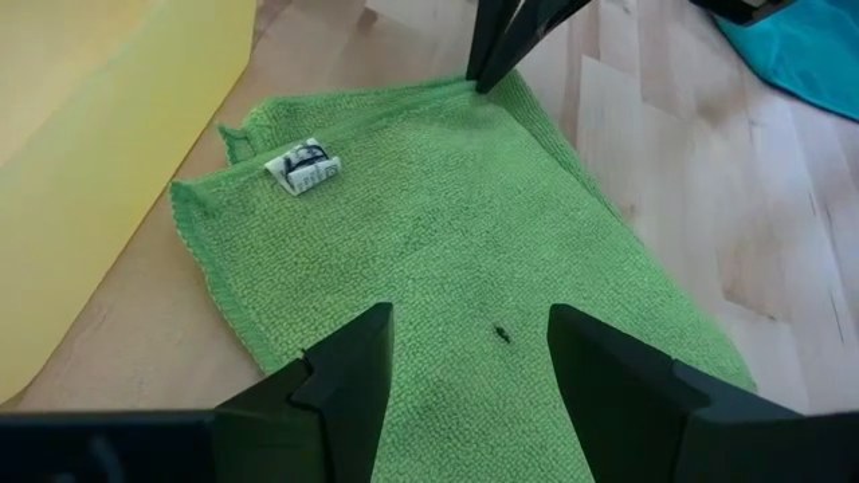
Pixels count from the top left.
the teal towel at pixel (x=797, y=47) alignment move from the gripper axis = 29.3 cm to the right and 8.8 cm up.
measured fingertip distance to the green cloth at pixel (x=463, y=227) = 7.0 cm.
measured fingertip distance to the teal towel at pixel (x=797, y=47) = 42.8 cm.
